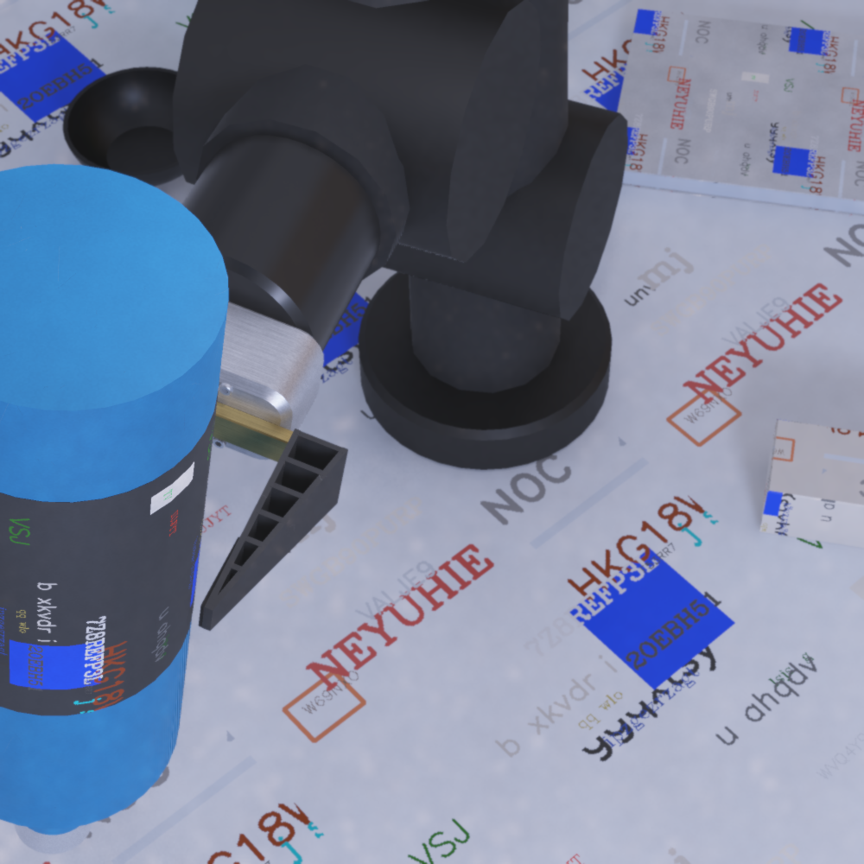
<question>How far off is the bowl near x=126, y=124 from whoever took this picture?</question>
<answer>128.7 cm.</answer>
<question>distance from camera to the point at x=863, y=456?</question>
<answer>108.2 cm.</answer>
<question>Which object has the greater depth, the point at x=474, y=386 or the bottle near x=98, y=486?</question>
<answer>The point at x=474, y=386.</answer>
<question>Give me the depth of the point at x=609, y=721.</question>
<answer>103.2 cm.</answer>
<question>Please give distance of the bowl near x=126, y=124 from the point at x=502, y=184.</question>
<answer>49.1 cm.</answer>
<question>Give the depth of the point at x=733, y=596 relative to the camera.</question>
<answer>107.6 cm.</answer>
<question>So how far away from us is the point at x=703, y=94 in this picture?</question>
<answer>128.3 cm.</answer>
